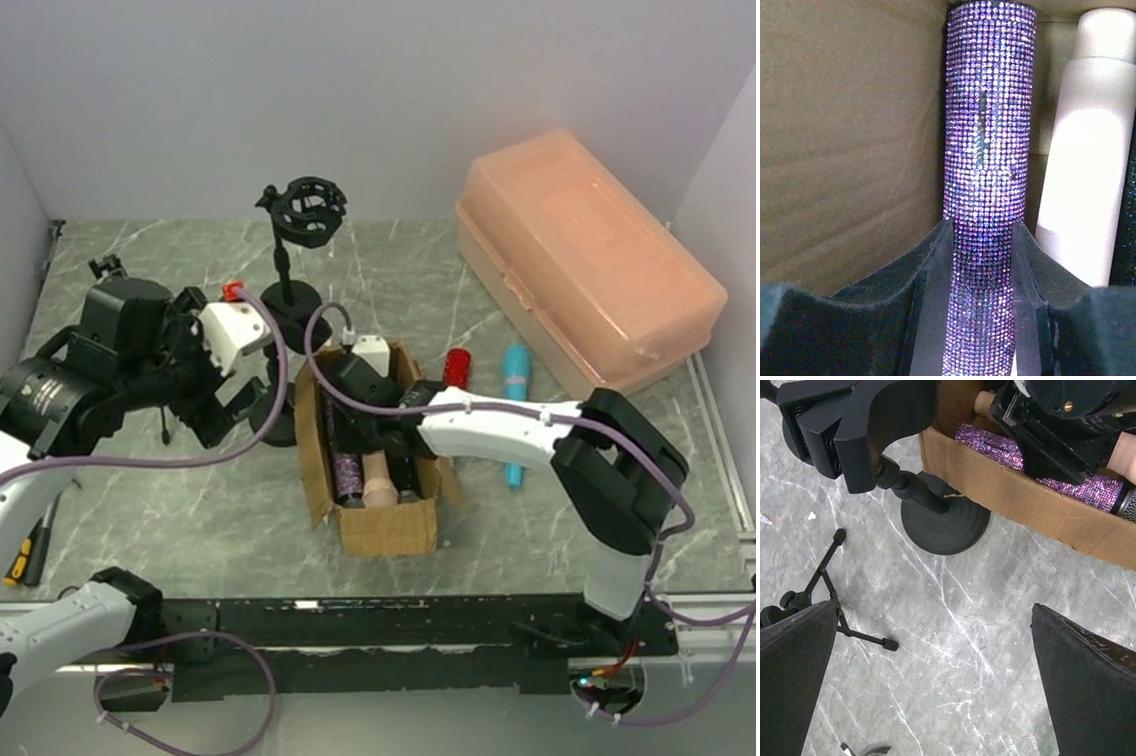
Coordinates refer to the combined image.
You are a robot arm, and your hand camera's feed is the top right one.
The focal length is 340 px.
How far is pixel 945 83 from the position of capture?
15.2cm

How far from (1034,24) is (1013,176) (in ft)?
0.210

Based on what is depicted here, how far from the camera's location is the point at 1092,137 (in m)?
0.125

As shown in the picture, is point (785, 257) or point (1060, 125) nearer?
point (785, 257)

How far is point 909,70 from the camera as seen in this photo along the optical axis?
126 millimetres

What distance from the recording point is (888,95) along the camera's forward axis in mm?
118

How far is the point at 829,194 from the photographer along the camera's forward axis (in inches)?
4.05

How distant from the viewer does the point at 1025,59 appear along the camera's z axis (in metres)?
0.135

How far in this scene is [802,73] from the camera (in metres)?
0.087

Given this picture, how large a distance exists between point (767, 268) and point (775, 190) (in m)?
0.019

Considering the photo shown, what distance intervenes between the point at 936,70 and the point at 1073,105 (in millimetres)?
58

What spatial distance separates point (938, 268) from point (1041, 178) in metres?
0.092

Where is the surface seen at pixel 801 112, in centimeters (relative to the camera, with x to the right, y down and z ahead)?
(-3.6, -1.9, 9.0)

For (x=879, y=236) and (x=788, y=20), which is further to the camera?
(x=879, y=236)

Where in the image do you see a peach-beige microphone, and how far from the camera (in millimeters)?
(1089, 157), 125 millimeters

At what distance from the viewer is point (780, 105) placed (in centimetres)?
8.4

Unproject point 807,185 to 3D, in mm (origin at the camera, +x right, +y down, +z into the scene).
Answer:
(-36, -1, 95)

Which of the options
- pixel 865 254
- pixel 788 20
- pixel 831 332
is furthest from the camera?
pixel 865 254
